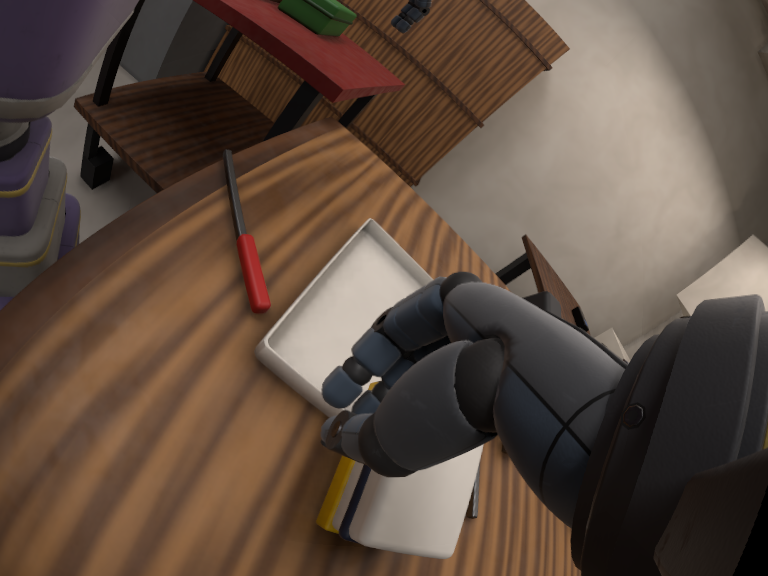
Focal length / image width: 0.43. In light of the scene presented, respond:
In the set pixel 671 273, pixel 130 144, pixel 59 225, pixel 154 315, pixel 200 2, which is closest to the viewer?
pixel 154 315

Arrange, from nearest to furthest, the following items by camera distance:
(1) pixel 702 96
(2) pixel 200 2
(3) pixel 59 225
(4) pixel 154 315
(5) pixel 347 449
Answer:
(5) pixel 347 449, (4) pixel 154 315, (3) pixel 59 225, (2) pixel 200 2, (1) pixel 702 96

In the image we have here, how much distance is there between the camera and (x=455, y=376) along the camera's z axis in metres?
0.07

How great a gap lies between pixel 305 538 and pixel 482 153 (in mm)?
2367

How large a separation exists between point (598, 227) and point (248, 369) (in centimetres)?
271.6

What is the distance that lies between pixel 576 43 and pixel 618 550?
2536 mm

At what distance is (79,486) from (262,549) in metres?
0.14

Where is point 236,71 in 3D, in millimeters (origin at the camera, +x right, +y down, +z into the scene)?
(-992, -1456, 1732)

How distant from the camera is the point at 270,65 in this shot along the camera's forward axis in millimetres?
1687

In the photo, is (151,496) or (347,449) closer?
(347,449)

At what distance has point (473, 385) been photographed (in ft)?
0.22

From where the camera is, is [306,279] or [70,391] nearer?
[70,391]

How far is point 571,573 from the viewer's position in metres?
0.38

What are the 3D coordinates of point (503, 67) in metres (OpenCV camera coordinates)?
(0.662, -1.222, 1.462)

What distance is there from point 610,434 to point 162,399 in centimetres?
26.3

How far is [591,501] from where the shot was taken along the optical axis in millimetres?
36

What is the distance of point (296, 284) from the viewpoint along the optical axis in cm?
36.1

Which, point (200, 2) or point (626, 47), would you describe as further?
point (626, 47)

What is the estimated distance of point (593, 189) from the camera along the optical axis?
80.82 inches

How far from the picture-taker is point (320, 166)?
1.780 ft

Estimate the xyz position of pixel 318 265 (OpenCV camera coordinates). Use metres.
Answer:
(-0.081, -0.028, 0.403)

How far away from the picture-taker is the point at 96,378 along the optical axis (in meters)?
0.17

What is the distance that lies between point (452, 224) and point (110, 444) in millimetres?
2533
